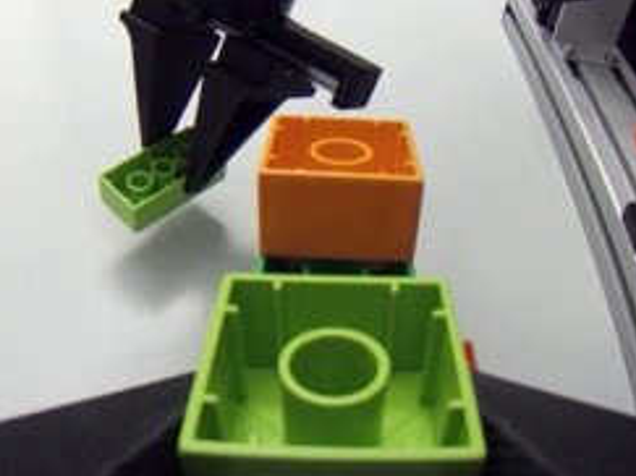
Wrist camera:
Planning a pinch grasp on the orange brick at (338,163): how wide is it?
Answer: 31 mm
